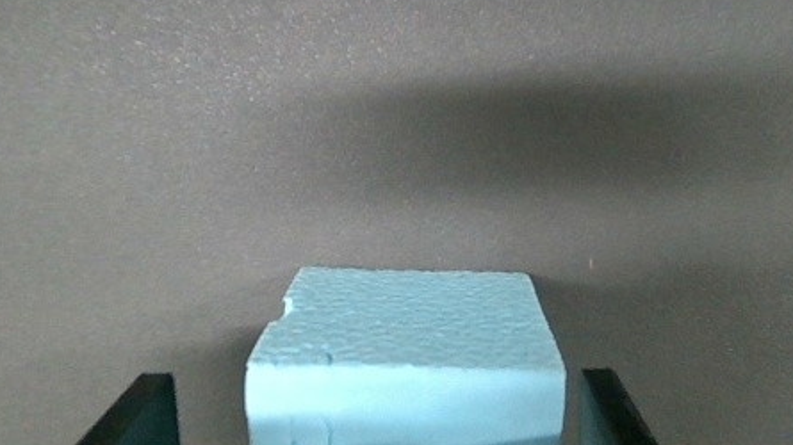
> For alignment with the block, how should the TCP move sideways and vertically in the tool frame, in mm?
7 millimeters right, 25 millimeters up
